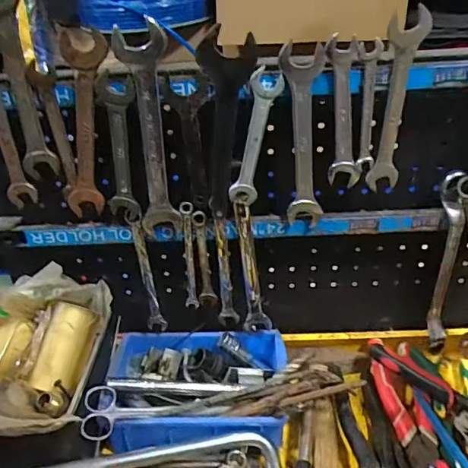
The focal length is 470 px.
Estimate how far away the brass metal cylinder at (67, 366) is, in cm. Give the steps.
Edges: (76, 304), (47, 414)
Real size parallel to the image plane ≈ 11.1 cm
Size in the image = √((76 - 47)² + (414 - 304)²) = 114 px
Distance = focal length · real size / size in the image = 470 · 11.1 / 114 = 45.8 cm
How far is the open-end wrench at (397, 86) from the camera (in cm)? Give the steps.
Edges: (419, 4), (376, 191)
Real size parallel to the image plane ≈ 17.1 cm
Size in the image = √((419 - 376)² + (191 - 4)²) = 192 px
Distance = focal length · real size / size in the image = 470 · 17.1 / 192 = 41.9 cm
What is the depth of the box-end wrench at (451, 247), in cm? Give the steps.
Edges: (456, 171), (437, 351)
Real size parallel to the image plane ≈ 20.3 cm
Size in the image = √((456 - 437)² + (351 - 171)²) = 181 px
Distance = focal length · real size / size in the image = 470 · 20.3 / 181 = 52.7 cm
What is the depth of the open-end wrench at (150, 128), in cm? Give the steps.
Edges: (146, 23), (181, 230)
Real size parallel to the image plane ≈ 19.5 cm
Size in the image = √((181 - 146)² + (230 - 23)²) = 210 px
Distance = focal length · real size / size in the image = 470 · 19.5 / 210 = 43.6 cm
